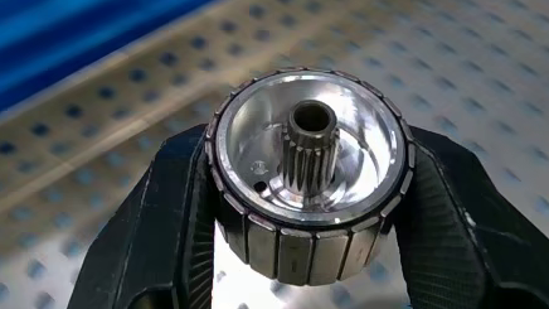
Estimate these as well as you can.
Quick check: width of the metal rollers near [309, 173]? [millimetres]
32 mm
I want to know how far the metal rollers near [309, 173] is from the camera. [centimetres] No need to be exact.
8 cm
